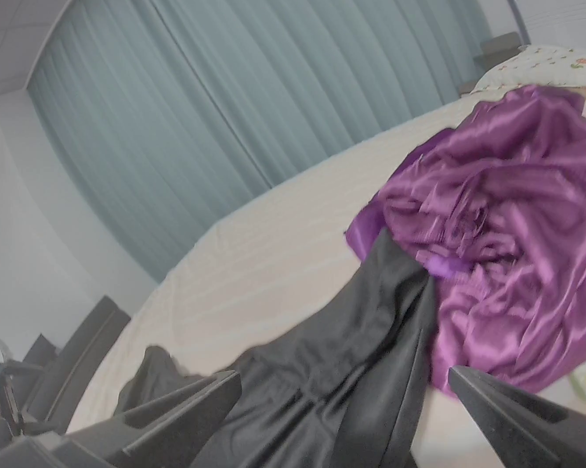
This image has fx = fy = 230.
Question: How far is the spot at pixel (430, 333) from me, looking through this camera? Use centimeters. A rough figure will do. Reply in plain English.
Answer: The spot at pixel (430, 333) is at a depth of 11 centimeters.

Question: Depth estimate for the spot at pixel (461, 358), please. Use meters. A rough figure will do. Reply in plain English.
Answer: The distance from the camera to the spot at pixel (461, 358) is 0.09 meters.

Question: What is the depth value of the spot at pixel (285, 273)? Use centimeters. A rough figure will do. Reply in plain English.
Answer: In this image, the depth of the spot at pixel (285, 273) is roughly 34 centimeters.

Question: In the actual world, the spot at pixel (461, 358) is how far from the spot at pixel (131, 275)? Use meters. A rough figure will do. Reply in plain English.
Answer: The real-world distance between the spot at pixel (461, 358) and the spot at pixel (131, 275) is approximately 2.57 meters.

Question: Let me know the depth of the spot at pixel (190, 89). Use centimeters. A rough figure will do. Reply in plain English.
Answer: In camera coordinates, the spot at pixel (190, 89) has a depth of 130 centimeters.

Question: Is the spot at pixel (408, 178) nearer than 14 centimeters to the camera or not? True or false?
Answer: False.

